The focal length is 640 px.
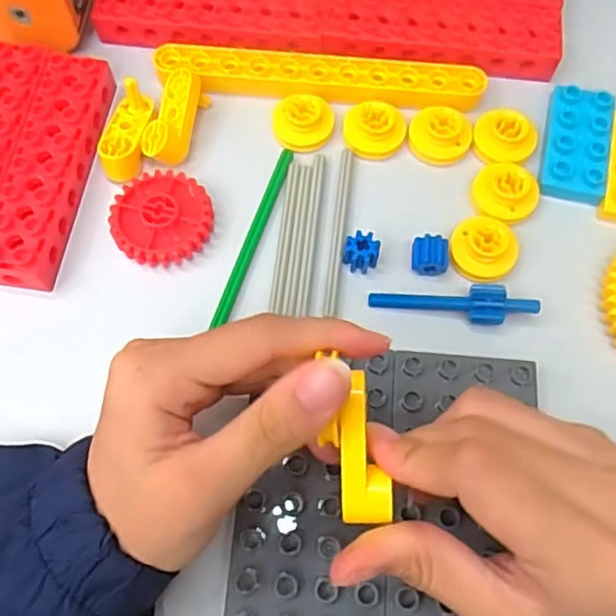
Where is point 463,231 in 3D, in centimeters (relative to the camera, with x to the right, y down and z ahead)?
(7.5, -3.7, 31.4)

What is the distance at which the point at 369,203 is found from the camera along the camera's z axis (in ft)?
1.08

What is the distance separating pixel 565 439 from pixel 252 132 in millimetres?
228

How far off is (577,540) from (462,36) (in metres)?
0.27

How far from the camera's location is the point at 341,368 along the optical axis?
19.0 cm

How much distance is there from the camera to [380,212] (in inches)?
12.94

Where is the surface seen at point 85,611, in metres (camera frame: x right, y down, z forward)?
(-0.073, 0.100, 0.207)

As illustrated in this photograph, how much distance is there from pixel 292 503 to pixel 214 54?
0.781ft

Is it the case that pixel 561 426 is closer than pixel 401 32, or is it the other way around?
pixel 561 426

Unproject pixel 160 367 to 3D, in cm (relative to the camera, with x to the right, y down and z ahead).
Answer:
(-4.7, 1.9, 20.3)

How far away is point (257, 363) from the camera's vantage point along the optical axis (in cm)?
21.3

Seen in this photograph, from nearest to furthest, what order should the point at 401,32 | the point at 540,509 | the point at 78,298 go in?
the point at 540,509 < the point at 78,298 < the point at 401,32

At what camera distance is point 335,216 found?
32.7 cm

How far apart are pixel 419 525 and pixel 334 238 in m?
0.16

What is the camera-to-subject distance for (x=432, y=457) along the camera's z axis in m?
0.19

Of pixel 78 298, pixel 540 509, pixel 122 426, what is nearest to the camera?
pixel 540 509

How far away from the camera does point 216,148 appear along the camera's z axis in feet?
1.13

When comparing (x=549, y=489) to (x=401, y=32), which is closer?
(x=549, y=489)

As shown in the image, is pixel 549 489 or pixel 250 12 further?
pixel 250 12

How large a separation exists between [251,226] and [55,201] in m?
0.10

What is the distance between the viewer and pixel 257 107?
0.35 meters

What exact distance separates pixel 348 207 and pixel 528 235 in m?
0.09

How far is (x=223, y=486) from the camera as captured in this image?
0.20 metres
